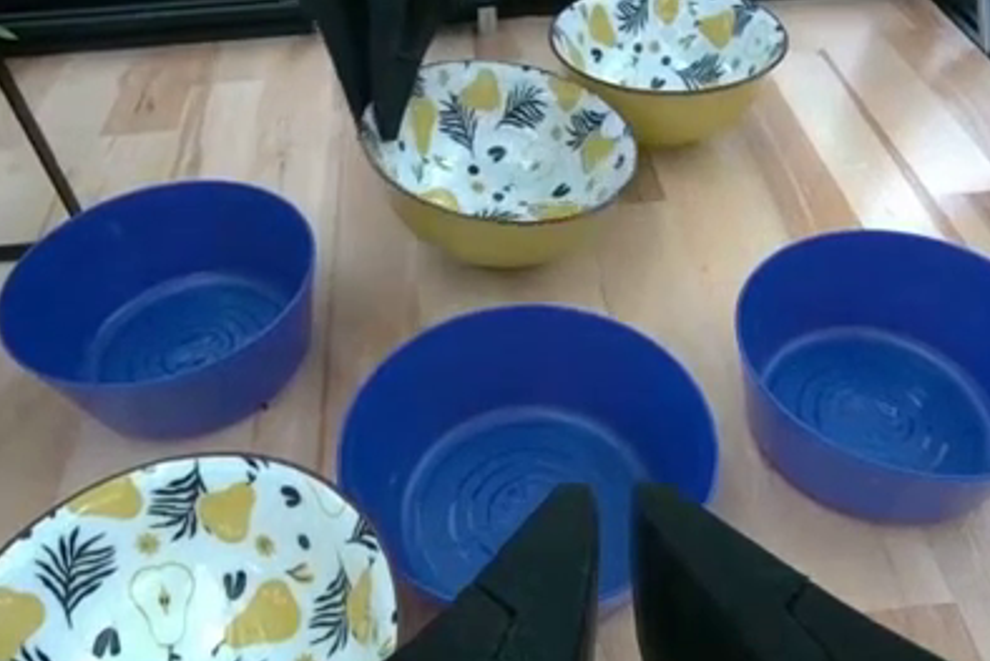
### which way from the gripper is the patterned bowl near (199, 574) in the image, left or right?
left

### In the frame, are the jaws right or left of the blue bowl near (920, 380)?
left

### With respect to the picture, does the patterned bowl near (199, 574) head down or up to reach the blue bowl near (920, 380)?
up

